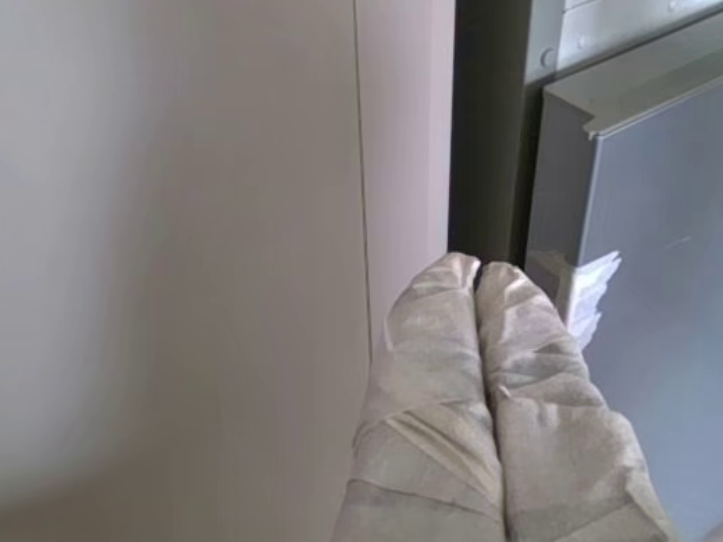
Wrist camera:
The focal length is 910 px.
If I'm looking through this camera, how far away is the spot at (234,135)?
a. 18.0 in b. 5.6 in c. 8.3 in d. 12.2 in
a. 18.0 in

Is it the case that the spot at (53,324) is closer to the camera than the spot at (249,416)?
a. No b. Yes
b. Yes

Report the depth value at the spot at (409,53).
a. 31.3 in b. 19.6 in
b. 19.6 in

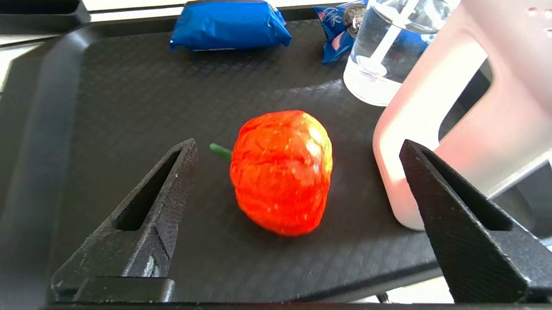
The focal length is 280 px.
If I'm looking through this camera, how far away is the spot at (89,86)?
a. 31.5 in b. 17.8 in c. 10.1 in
c. 10.1 in

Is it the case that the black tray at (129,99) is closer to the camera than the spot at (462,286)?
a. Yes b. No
b. No

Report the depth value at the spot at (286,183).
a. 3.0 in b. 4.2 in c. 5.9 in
c. 5.9 in

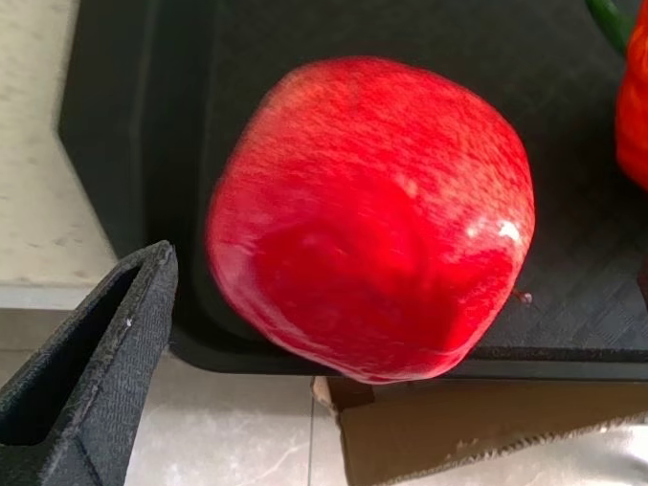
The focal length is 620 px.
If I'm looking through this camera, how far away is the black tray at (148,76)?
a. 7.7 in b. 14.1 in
a. 7.7 in

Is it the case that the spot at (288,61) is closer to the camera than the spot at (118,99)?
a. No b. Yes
a. No

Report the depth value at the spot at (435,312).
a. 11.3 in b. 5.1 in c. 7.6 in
b. 5.1 in

